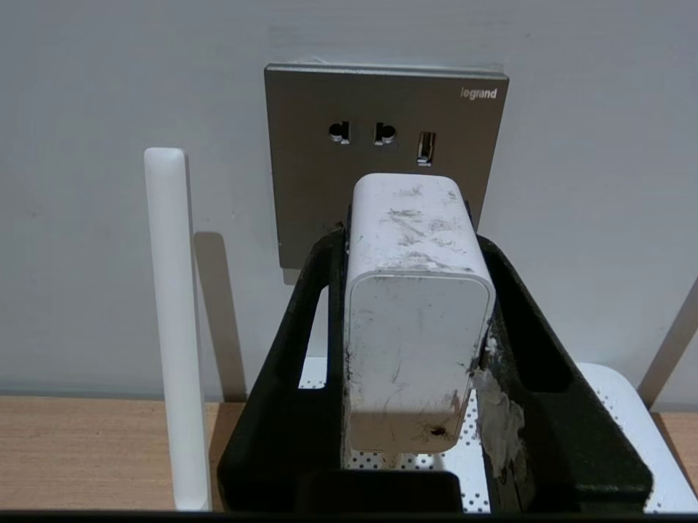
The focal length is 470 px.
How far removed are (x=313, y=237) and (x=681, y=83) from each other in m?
0.15

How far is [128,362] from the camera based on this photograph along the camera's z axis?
26.0cm

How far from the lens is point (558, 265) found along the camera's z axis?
0.22 metres

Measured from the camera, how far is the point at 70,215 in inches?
8.16

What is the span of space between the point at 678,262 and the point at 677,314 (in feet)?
0.12

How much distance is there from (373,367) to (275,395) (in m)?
0.03

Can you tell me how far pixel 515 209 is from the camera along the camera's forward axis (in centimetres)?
20.2

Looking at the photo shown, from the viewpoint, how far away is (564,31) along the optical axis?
0.16m

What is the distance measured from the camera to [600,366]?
0.26 metres

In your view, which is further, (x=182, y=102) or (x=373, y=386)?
(x=182, y=102)

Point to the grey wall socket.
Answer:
(305,196)

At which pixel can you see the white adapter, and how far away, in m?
[416,305], 0.095 m

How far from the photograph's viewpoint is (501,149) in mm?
186

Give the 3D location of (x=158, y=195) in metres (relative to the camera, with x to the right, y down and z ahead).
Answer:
(-0.063, -0.022, 0.158)

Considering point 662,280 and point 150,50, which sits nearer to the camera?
point 150,50

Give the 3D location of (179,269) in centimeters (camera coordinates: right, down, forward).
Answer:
(-5.9, 0.3, 16.5)

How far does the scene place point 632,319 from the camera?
0.781 feet

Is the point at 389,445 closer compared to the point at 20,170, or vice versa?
the point at 389,445

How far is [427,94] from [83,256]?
17.0 cm
